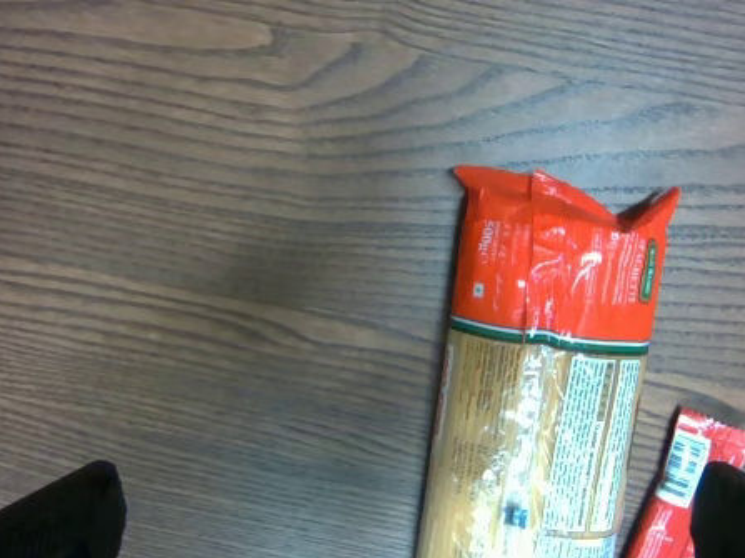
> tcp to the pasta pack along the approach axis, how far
10.3 cm
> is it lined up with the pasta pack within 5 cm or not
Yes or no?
no
